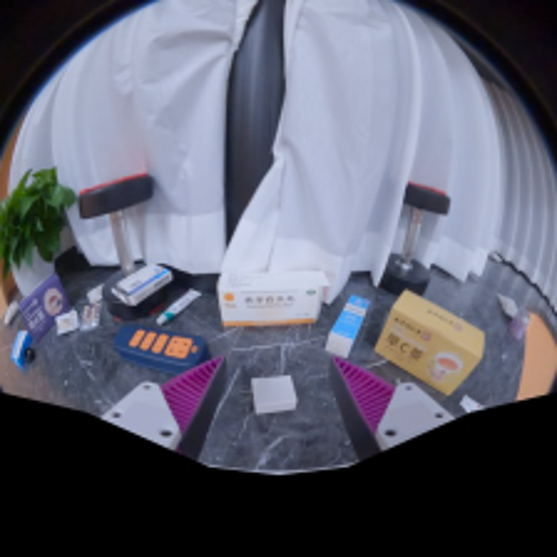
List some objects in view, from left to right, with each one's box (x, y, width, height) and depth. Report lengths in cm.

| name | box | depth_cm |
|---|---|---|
| small white box | [87, 283, 15, 20] | 40.9 |
| small white box | [112, 266, 60, 40] | 32.3 |
| small white box | [219, 271, 109, 55] | 35.7 |
| small white box | [251, 375, 45, 40] | 23.8 |
| blue white box | [326, 296, 45, 62] | 31.6 |
| yellow tea box | [375, 291, 110, 104] | 25.4 |

